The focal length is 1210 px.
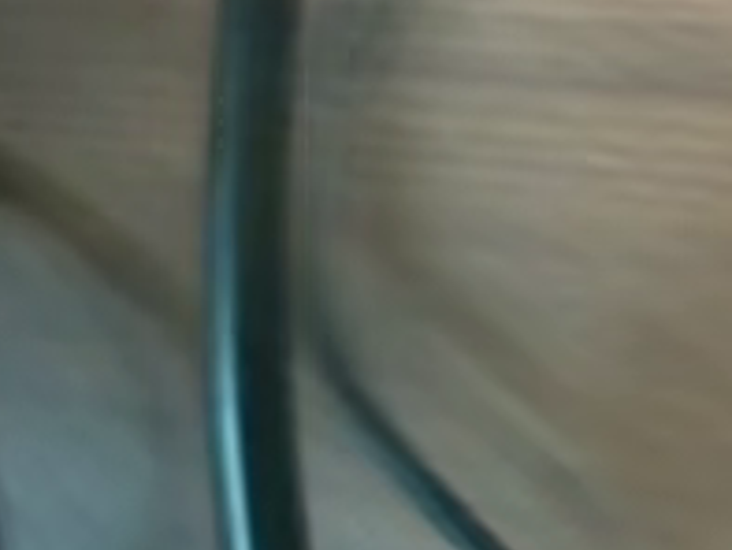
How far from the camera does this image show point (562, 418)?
0.384ft

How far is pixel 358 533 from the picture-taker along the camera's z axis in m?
0.13

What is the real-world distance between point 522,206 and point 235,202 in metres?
0.03

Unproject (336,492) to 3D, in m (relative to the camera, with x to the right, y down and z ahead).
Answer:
(-0.003, 0.023, 0.126)

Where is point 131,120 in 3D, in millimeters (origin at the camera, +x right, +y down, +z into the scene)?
(-24, -16, 128)

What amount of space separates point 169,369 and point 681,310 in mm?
54

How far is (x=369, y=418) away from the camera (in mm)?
123

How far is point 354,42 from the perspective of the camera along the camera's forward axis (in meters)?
0.12

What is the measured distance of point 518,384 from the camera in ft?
0.39

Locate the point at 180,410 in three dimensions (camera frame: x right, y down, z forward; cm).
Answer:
(-2.0, 1.5, 13.0)

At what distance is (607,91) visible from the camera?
112 mm

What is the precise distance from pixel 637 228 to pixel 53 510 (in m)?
0.07

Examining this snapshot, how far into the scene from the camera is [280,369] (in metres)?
0.13

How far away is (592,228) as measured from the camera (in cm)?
11.4

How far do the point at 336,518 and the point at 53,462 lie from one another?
0.114 feet

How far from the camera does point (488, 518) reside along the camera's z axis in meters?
0.12

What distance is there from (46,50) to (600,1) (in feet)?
0.19
